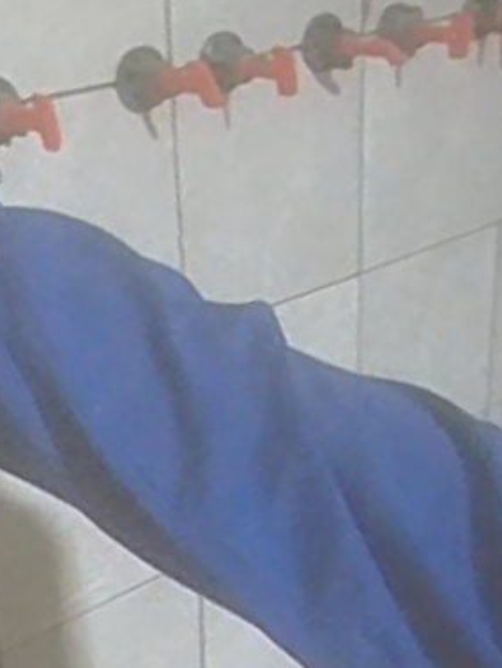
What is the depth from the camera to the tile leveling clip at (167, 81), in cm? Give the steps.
Edges: (114, 87), (215, 77)
Real size parallel to the image plane ≈ 5.1 cm
Size in the image = √((215 − 114)² + (87 − 77)²) = 101 px
Focal length ≈ 1130 px
Depth = focal length × real size ÷ size in the image = 1130 × 5.1 ÷ 101 = 57.1 cm
